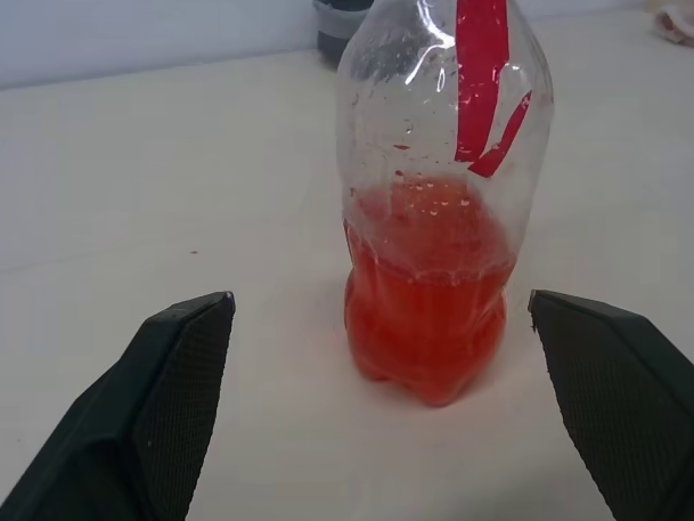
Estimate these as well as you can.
Depth comparison of the red-orange drink near x=429, y=316 and point x=634, y=371: the farther is the red-orange drink near x=429, y=316.
In this photo, of point x=686, y=38 and point x=181, y=480, the more distant one is point x=686, y=38.
Between point x=686, y=38 and the red-orange drink near x=429, y=316, the distance is 574 millimetres.
Along the camera's viewing axis, point x=606, y=327 is 75 millimetres out.
Relative to the camera, point x=193, y=245 is deeper than point x=622, y=323 by 193 millimetres.
The estimated depth of point x=645, y=412 from the camera is 65 millimetres.
